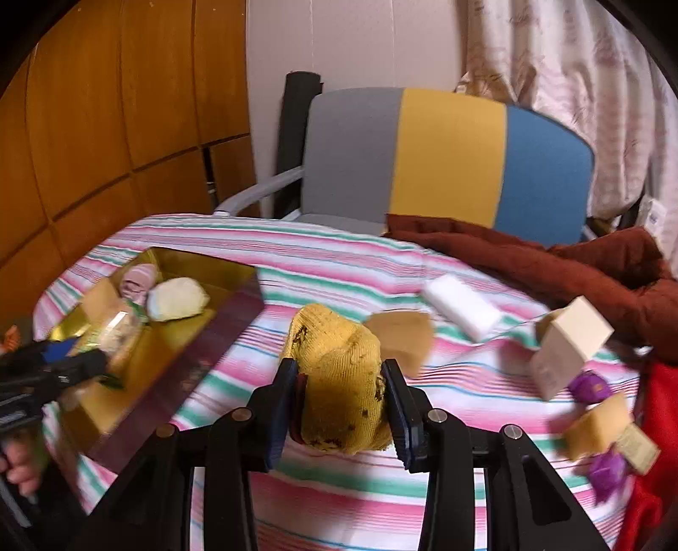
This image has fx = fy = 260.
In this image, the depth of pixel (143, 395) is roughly 15.6 cm.
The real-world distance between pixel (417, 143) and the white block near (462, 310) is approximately 73.1 cm.
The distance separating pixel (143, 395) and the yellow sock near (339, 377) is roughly 17.5 cm.
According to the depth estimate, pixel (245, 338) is 27.4 cm from the camera.
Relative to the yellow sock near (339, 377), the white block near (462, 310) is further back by 17.4 cm.
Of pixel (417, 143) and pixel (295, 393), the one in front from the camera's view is pixel (295, 393).
